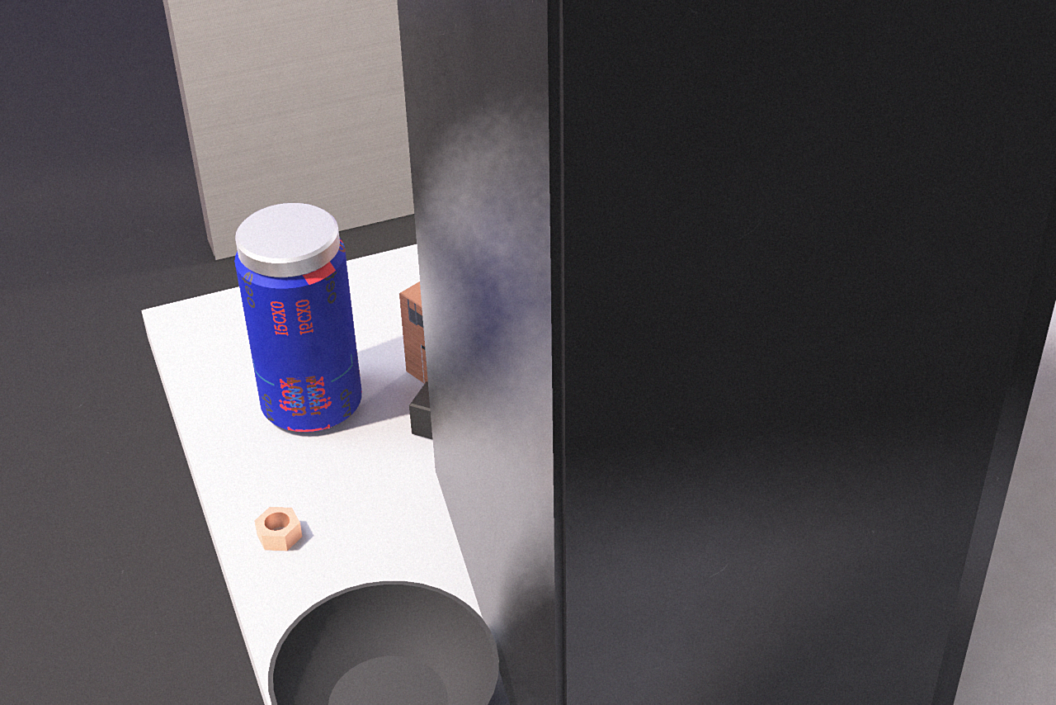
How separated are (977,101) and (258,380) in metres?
0.608

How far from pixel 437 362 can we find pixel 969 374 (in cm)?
36.0

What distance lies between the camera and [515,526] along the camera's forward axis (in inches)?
29.33

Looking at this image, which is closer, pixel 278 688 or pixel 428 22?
pixel 428 22

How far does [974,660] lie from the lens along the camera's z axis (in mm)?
896

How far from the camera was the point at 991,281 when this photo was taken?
616 millimetres

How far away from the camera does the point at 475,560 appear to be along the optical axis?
35.84 inches

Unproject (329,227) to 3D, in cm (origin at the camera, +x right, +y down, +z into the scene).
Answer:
(-12.8, -8.1, 98.9)

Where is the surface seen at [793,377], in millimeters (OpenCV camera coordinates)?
(107, 10, 620)

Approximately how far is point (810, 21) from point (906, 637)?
35.9 centimetres

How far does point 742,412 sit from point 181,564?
1548 mm

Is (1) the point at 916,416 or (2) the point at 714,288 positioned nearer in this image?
(2) the point at 714,288

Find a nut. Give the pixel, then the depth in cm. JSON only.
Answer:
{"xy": [275, 521], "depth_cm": 98.6}

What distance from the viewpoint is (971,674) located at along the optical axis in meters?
0.889

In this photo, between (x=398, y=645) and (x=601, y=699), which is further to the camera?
(x=398, y=645)

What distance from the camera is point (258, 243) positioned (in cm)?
97.7

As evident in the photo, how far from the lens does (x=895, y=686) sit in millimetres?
779

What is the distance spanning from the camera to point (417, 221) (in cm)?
88.6
